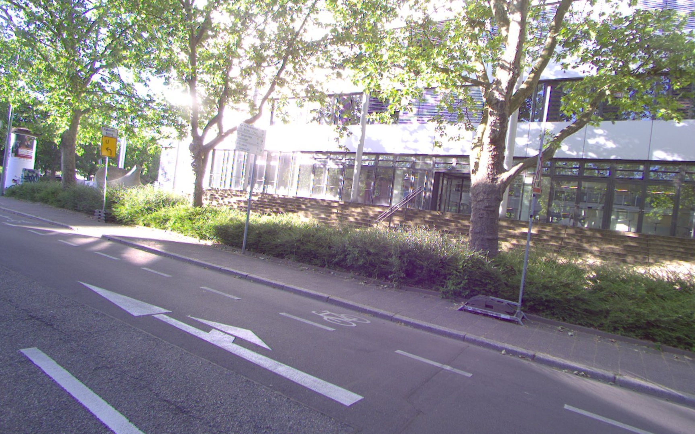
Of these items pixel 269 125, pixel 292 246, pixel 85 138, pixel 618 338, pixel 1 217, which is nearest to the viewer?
pixel 618 338

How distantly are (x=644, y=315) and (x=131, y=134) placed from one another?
933 inches

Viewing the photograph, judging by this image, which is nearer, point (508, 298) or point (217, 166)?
point (508, 298)

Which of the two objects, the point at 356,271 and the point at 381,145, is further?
the point at 381,145

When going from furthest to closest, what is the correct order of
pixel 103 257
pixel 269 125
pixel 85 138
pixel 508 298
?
pixel 269 125
pixel 85 138
pixel 103 257
pixel 508 298

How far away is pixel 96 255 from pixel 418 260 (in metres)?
7.14

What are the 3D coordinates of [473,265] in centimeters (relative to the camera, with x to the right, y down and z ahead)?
(264, 98, 816)

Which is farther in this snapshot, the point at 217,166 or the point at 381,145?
the point at 217,166

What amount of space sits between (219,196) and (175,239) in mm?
11953

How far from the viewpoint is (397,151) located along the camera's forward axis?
77.3 feet

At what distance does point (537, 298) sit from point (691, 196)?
22.4 metres

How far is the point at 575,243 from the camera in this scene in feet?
44.1

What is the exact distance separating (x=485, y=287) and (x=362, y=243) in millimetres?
3065

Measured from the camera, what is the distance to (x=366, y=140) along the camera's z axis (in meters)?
24.7

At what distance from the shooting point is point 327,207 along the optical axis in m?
20.3

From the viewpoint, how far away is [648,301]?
6.96m

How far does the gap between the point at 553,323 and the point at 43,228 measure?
14494mm

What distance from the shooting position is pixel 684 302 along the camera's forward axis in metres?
6.65

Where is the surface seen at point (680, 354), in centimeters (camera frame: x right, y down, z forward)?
(525, 208, 603)

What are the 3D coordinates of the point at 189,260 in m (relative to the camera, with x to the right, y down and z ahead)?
(-3.87, 1.03, 9.89)

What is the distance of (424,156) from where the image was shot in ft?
74.8

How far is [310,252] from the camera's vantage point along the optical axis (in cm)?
1048

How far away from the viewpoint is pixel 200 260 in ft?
32.7
